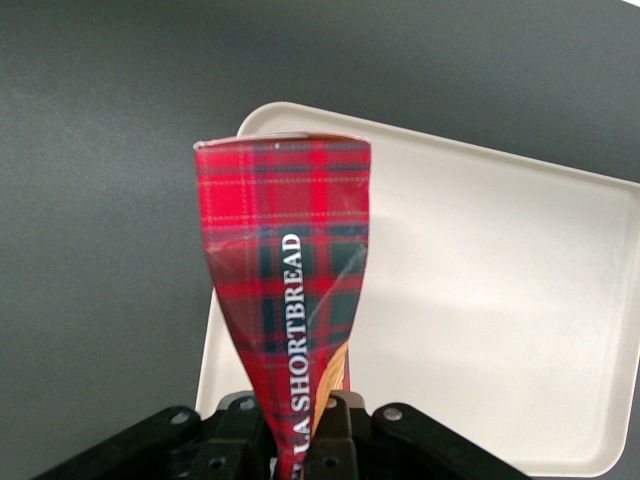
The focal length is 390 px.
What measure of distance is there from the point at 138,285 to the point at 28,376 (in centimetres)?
8.9

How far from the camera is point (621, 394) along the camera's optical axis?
36.1cm

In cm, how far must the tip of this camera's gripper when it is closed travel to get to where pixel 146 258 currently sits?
15.6

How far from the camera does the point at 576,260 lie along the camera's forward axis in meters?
0.34

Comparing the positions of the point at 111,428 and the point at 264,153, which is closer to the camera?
the point at 264,153

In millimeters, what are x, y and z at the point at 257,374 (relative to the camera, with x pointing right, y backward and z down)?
(-16, -94, 32)

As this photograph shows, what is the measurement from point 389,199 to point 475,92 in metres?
0.12

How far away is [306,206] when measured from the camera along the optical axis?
0.09 m

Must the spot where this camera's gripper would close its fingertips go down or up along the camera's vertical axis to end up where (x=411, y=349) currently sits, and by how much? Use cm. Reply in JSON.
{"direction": "down", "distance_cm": 3.2}

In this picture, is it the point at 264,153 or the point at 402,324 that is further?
the point at 402,324

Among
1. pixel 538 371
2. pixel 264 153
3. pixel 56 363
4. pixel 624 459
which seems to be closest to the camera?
pixel 264 153

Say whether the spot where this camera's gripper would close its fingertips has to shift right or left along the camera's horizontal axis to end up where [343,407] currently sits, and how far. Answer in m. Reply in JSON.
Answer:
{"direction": "right", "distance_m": 0.018}

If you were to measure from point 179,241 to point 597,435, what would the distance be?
1.336 ft

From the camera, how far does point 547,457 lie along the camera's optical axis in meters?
0.35

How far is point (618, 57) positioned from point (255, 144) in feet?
1.31

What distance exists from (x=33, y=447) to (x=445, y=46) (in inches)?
16.23

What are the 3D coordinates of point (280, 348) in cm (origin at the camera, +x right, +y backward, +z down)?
(-1.0, -9.2, 2.5)

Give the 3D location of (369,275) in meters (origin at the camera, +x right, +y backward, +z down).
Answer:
(0.036, -0.303, 0.024)

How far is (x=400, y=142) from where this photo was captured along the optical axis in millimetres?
303

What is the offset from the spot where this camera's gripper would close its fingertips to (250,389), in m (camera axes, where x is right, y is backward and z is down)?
(-0.041, -0.119, 0.053)

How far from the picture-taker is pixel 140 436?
0.10m

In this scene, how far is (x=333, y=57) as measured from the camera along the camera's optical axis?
0.946 ft

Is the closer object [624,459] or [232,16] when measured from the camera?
[232,16]

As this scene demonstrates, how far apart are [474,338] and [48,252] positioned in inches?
12.75

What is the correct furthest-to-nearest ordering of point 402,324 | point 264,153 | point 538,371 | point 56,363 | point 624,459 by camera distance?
point 624,459, point 538,371, point 402,324, point 56,363, point 264,153

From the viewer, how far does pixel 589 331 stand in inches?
13.81

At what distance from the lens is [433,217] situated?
312 millimetres
